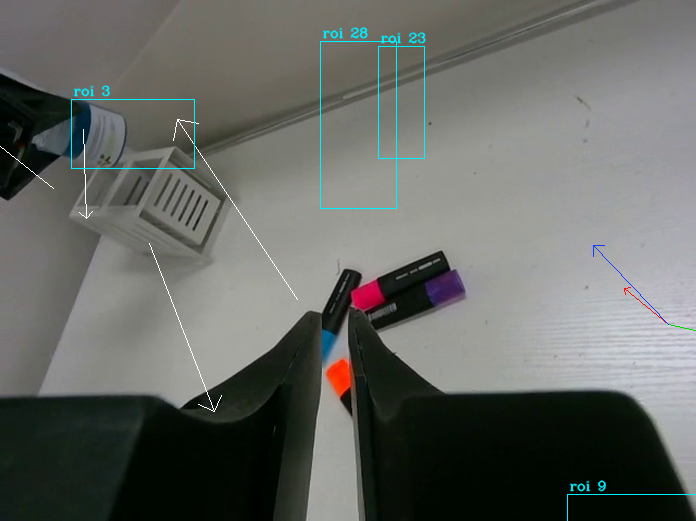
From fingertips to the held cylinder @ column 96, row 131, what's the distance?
17.0 inches
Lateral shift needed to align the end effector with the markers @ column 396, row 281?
2.1 inches to the right
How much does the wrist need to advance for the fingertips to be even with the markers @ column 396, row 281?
7.2 inches
